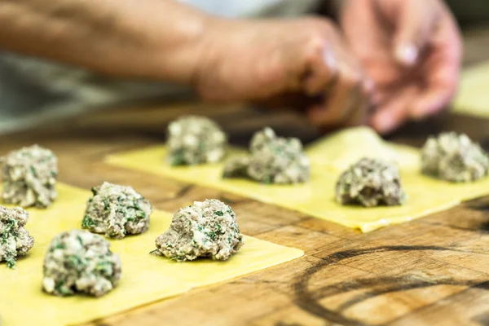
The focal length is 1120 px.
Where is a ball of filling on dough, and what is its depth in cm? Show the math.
Position in the image: (201, 233)
Edges: (151, 252), (237, 224)
Size in the image = sqrt((237 - 151)^2 + (252 - 224)^2) = 90 px
Physical size ≈ 4.0 cm
Depth = focal length * physical size / size in the image = 1120 * 4.0 / 90 = 49.8 cm
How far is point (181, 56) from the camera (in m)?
0.690
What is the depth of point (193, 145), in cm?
63.7
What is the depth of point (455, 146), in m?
0.606
